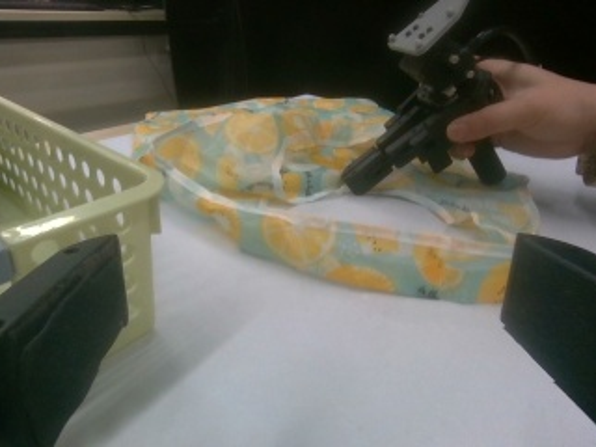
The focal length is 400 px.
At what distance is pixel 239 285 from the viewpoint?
9.25 inches

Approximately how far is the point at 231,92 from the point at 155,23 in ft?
1.175

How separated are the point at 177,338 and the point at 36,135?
0.484 ft

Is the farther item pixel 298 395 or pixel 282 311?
pixel 282 311

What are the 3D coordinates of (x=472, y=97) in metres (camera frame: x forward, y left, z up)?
(0.308, -0.129, 0.094)

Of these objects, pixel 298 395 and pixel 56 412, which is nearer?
pixel 56 412

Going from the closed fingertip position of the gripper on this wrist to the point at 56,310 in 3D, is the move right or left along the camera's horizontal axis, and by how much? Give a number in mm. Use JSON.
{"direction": "left", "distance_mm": 42}

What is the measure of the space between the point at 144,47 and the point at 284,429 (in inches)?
66.55

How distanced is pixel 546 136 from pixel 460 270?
0.544 feet

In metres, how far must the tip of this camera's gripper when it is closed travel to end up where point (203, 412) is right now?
0.094

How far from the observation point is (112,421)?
0.152 m

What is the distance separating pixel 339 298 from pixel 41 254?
0.510 ft

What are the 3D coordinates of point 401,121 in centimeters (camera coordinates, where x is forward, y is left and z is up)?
(35.3, -8.8, 8.7)

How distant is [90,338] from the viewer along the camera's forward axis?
0.071 metres

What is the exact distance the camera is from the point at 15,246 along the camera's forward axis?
117 mm

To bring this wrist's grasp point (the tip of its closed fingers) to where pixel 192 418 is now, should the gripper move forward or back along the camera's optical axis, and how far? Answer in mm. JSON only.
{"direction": "forward", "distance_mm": 45}

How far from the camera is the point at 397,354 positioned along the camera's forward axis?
0.200m

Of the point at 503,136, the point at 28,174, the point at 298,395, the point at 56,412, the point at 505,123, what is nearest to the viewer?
the point at 56,412

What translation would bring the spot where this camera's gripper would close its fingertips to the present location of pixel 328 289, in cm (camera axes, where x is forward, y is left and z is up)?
(12.6, -1.4, -3.3)

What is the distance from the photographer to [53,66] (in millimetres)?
1321

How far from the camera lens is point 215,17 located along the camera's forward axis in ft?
4.494

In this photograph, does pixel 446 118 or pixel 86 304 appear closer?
pixel 86 304

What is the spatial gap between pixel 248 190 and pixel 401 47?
0.161 meters

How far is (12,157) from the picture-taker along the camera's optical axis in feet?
0.861

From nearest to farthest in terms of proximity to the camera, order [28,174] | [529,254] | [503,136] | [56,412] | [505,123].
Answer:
[56,412] → [529,254] → [28,174] → [505,123] → [503,136]

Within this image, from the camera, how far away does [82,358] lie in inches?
2.71

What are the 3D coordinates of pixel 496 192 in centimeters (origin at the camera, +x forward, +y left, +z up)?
(37.6, -17.9, 2.8)
